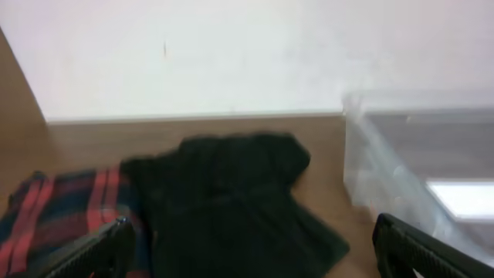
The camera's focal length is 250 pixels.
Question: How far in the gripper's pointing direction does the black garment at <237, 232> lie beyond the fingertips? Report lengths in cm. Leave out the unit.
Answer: 11.8

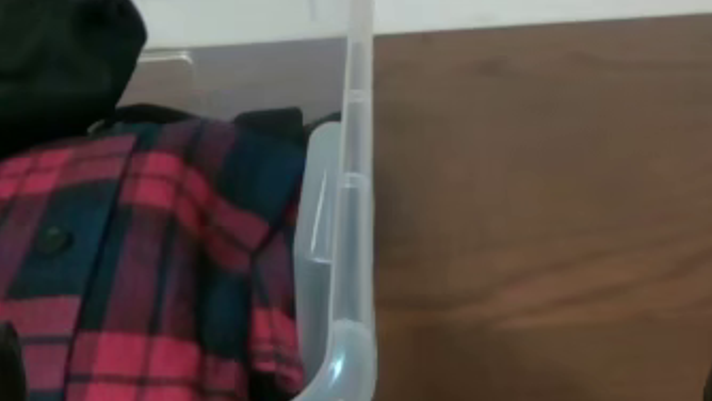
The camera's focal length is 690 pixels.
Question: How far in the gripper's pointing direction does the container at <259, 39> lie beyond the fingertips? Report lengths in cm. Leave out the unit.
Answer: 27.4

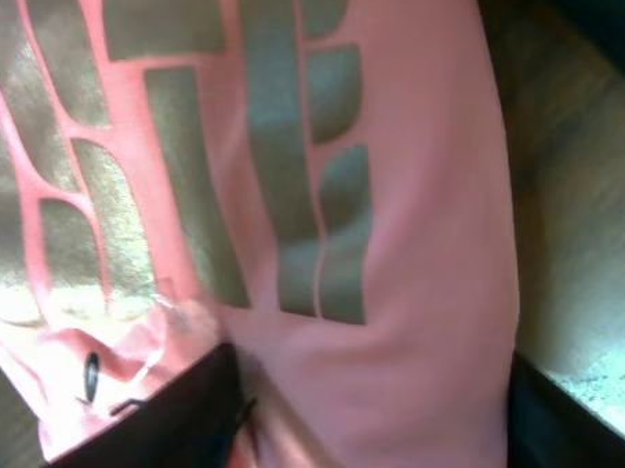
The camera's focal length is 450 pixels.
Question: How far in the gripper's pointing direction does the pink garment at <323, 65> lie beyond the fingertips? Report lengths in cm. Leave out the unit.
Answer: 0.7

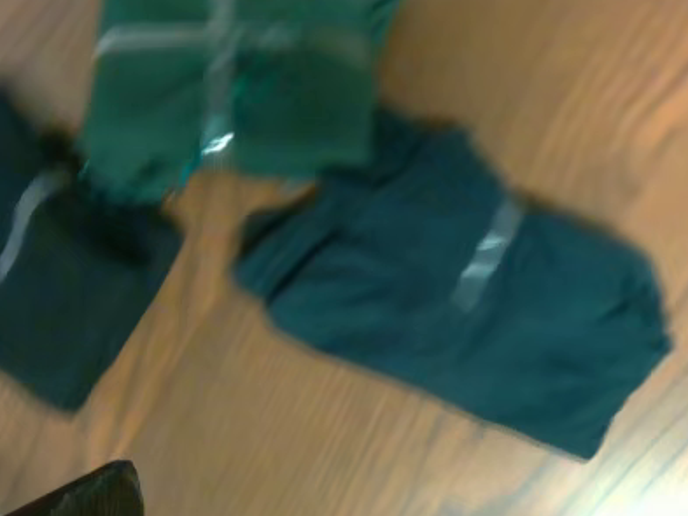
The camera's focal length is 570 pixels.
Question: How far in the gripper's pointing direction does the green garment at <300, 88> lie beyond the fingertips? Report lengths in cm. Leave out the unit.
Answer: 24.6

